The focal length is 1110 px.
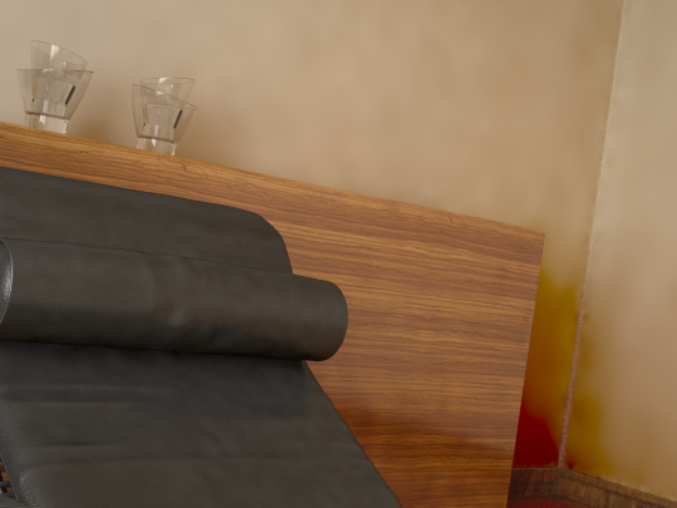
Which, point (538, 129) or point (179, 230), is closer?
point (179, 230)

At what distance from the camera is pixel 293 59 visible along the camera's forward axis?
313 centimetres

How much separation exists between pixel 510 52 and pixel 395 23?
0.53 m

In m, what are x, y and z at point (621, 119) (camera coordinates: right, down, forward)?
(1.05, -0.49, 4.02)

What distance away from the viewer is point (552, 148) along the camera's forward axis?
388 centimetres

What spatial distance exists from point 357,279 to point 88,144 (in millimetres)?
796

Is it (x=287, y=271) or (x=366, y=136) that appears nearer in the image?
(x=287, y=271)

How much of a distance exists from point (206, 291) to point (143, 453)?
0.25 m

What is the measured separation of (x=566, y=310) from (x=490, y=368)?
0.97 metres

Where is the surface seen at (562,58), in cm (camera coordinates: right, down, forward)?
(80, -70, 387)

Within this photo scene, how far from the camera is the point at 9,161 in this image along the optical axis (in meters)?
2.20

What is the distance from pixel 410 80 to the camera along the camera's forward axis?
342 cm

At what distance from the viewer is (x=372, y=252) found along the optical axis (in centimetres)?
281

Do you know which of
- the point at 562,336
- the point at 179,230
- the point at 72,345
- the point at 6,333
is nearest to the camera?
the point at 6,333

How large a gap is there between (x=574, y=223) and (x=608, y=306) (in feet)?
1.06

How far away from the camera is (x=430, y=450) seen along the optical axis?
3.01m

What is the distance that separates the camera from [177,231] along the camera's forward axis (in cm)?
177

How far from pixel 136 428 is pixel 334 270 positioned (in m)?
1.28

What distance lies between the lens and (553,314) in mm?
3967

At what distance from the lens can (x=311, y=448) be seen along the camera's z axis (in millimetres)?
1642

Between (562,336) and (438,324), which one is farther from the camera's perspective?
(562,336)

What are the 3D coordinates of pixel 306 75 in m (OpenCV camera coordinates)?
(-0.09, -0.51, 3.16)

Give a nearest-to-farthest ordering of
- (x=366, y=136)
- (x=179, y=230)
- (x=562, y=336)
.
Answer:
1. (x=179, y=230)
2. (x=366, y=136)
3. (x=562, y=336)
